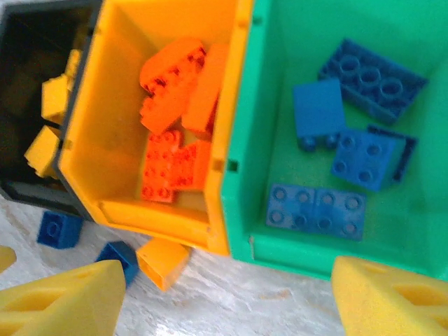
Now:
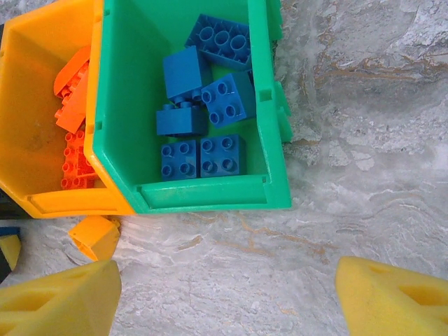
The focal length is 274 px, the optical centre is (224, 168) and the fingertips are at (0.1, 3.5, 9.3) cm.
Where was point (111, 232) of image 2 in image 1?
[183, 260]
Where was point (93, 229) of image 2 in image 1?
[167, 256]
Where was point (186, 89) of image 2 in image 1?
[321, 132]
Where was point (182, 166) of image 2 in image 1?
[295, 217]
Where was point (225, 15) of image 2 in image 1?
[377, 47]
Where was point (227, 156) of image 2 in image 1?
[350, 218]
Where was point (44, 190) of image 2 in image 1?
[114, 195]
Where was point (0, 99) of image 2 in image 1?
[91, 87]
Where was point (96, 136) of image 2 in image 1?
[228, 179]
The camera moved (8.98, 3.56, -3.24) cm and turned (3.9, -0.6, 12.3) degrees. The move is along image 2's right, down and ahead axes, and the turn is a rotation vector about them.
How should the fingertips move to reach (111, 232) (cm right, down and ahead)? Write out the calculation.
In image 1: (183, 260)
Lens distortion: small
Corrected for the turn = (183, 260) rotated by (-3.9, 0.6, -12.3) degrees = (208, 288)
Parallax in x = 208 − 111 = 97 px
Pixels from centre = 208 − 224 = -16 px
Depth = (focal length × move right − pixels from centre × move ahead) ÷ parallax = (274 × 8.98 − (-16) × (-3.24)) ÷ 97 = (2460.52 − 51.84) ÷ 97 = 2408.68 ÷ 97 = 24.8 cm
Right of the camera = (x − centre x) × depth ÷ focal length = (111 − 224) × 24.8 ÷ 274 = -10.2 cm
Down from the camera = (y − centre y) × depth ÷ focal length = (232 − 168) × 24.8 ÷ 274 = 5.8 cm
Offset = (right, down, depth) − fingertips = (-10.2, 5.8, 24.8) − (0.1, 3.5, 9.3) = (-10.3, 2.3, 15.5) cm
Would the fingertips close on that exact spot? no
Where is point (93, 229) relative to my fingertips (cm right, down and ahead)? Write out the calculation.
In image 1: (167, 256)
Lens distortion: small
Corrected for the turn = (167, 256) rotated by (-3.9, 0.6, -12.3) degrees = (191, 287)
Parallax in x = 191 − 93 = 98 px
Pixels from centre = 191 − 224 = -33 px
Depth = (focal length × move right − pixels from centre × move ahead) ÷ parallax = (274 × 8.98 − (-33) × (-3.24)) ÷ 98 = (2460.52 − 106.92) ÷ 98 = 2353.6 ÷ 98 = 24.0 cm
Right of the camera = (x − centre x) × depth ÷ focal length = (93 − 224) × 24.0 ÷ 274 = -11.5 cm
Down from the camera = (y − centre y) × depth ÷ focal length = (229 − 168) × 24.0 ÷ 274 = 5.3 cm
Offset = (right, down, depth) − fingertips = (-11.5, 5.3, 24.0) − (0.1, 3.5, 9.3) = (-11.6, 1.8, 14.7) cm
Would the fingertips close on that exact spot? no
